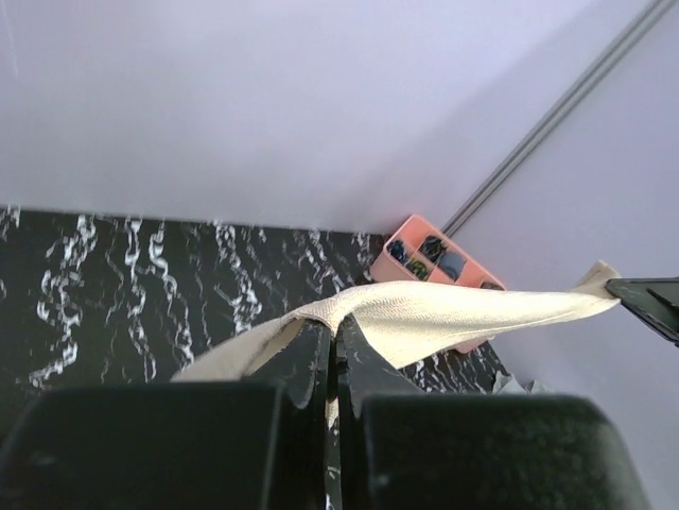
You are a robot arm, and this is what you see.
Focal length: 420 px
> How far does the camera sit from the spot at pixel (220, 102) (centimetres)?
Depth: 62.0 centimetres.
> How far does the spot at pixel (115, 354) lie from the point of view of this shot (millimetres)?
Approximately 566 millimetres.
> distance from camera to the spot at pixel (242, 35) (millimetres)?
The spot at pixel (242, 35) sits about 552 millimetres away.
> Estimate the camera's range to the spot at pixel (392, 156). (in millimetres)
861 millimetres.
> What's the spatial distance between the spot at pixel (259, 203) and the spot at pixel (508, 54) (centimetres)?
Somewhere around 54.4 centimetres.
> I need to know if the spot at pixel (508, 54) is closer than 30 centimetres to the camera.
no
